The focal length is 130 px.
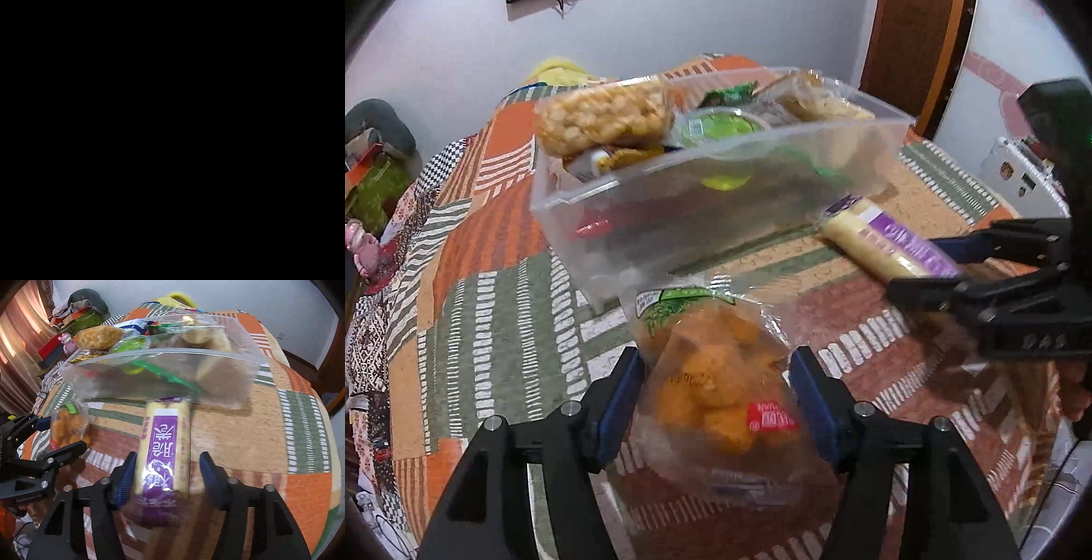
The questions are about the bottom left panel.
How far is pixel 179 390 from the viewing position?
14.5 cm

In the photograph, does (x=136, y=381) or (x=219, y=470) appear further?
(x=136, y=381)

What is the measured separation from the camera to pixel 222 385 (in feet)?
0.398

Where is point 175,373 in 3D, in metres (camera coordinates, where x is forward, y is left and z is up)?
(0.123, -0.006, 0.047)

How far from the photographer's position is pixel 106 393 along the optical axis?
0.175 metres

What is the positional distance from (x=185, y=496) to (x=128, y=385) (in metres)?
0.133

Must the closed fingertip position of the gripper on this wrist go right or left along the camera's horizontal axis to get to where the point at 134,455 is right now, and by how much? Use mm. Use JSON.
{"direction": "left", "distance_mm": 30}

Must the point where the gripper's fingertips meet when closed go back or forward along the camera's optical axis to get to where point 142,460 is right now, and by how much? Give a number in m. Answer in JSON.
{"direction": "back", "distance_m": 0.029}

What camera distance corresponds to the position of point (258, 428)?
0.126 metres

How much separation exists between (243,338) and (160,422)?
0.146 metres

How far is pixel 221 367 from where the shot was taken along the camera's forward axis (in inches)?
3.98

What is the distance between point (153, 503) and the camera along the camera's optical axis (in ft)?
0.281

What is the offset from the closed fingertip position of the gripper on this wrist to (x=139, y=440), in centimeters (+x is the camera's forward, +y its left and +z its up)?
(0.4, 3.2, 1.9)

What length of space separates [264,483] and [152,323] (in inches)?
11.05

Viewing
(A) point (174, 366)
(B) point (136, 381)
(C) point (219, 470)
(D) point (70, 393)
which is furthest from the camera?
(D) point (70, 393)

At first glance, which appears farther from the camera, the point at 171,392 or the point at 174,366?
the point at 171,392

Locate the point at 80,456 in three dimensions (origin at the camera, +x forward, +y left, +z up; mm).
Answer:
(133, 106, -40)

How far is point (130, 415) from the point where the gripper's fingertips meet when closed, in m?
0.069

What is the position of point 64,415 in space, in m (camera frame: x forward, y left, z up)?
(0.124, 0.126, 0.009)

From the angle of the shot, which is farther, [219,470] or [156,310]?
[156,310]

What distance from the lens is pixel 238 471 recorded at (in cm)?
10.8

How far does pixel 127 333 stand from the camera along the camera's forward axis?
164mm

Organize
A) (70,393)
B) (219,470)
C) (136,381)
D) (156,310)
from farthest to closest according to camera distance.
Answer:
1. (156,310)
2. (70,393)
3. (136,381)
4. (219,470)

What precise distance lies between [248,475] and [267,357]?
0.217 metres

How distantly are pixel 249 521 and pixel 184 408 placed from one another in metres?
0.123

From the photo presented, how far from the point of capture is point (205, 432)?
13.3 centimetres

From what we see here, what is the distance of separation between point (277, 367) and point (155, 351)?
0.211 m
